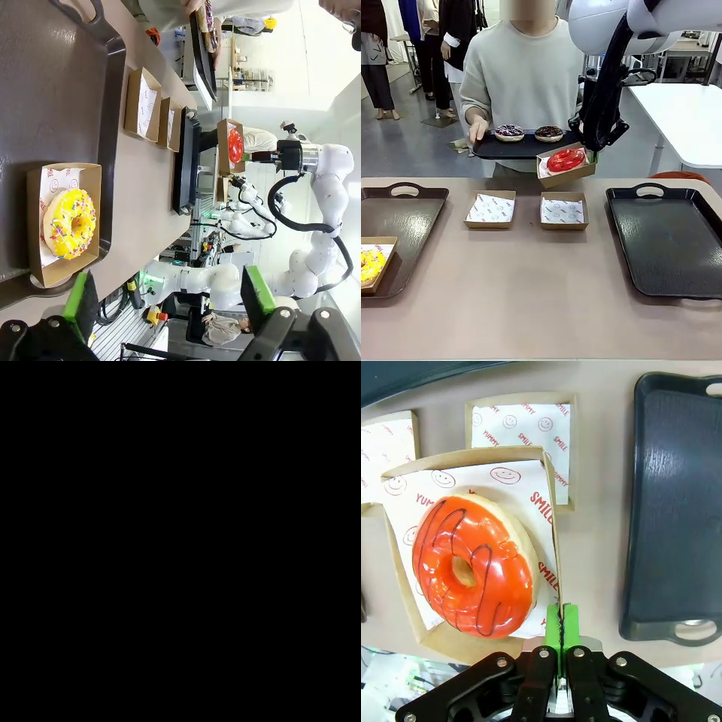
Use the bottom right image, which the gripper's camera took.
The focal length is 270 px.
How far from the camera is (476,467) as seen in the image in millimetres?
139

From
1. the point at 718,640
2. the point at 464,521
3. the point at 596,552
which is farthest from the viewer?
the point at 718,640

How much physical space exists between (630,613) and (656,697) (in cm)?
34.6

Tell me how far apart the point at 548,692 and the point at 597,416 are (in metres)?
0.31

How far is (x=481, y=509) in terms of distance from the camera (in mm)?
137

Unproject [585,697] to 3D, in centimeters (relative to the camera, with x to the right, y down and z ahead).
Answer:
(1.3, 4.8, 7.4)

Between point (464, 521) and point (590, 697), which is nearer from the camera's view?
point (590, 697)

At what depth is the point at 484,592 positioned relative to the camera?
142 mm

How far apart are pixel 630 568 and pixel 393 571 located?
1.286ft

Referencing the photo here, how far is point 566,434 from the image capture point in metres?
0.31

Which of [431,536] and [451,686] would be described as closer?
[451,686]

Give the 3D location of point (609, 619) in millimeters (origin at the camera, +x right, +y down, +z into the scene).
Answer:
(110, 128, 421)

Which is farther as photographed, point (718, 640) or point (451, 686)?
point (718, 640)

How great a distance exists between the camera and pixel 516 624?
0.481 feet

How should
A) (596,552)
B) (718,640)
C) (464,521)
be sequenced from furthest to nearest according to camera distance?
(718,640), (596,552), (464,521)

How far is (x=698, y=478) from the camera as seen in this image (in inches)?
12.32

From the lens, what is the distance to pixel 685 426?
0.29 metres

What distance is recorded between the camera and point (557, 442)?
1.040 ft

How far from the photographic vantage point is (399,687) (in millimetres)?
647

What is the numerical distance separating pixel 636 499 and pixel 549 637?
0.26 metres

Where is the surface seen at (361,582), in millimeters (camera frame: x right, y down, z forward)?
(-358, 78, 455)

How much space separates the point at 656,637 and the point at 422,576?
380 mm

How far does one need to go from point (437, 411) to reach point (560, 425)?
0.16 metres
